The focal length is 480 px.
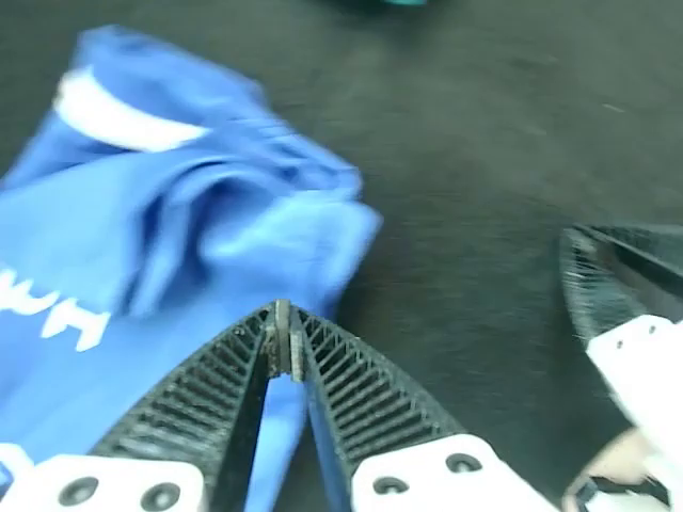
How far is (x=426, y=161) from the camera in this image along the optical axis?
0.21 m

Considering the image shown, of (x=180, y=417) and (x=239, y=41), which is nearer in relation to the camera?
(x=180, y=417)

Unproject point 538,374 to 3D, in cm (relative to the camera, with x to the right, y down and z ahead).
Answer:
(8.8, 5.5, 21.4)

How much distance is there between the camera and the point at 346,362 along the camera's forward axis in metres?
0.11

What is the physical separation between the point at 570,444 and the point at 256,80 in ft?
0.71

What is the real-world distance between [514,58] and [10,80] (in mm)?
243

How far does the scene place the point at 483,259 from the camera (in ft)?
0.71

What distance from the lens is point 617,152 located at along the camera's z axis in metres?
0.21

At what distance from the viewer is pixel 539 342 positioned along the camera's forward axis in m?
0.21

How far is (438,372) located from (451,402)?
15mm

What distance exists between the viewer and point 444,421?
90 millimetres

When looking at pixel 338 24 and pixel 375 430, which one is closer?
pixel 375 430

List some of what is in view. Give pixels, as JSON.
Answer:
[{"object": "blue shirt", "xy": [160, 246]}]

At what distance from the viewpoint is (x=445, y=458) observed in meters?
0.08

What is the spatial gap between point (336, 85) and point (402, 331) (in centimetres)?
11.6

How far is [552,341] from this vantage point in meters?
0.21

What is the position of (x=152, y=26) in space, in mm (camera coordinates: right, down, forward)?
(-90, -108, 231)

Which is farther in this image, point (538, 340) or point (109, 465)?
point (538, 340)
